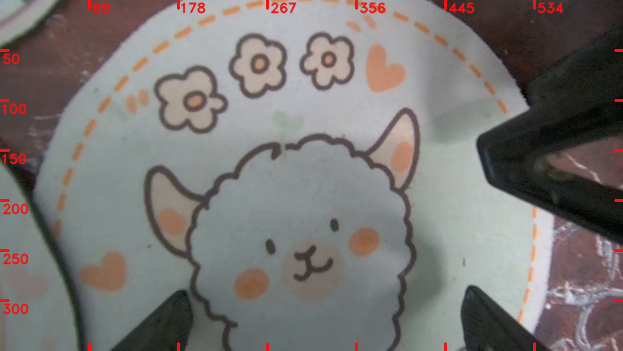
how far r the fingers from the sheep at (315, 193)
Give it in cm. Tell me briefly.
About 3.3 centimeters straight-line.
